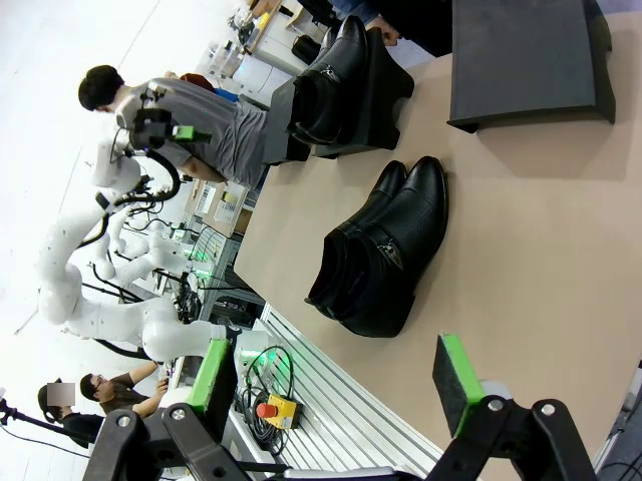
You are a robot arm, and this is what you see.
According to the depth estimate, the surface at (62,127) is 247.0 cm from the camera.
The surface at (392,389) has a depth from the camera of 46.1 cm.
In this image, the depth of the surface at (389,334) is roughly 48.3 cm.
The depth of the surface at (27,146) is 233.9 cm.
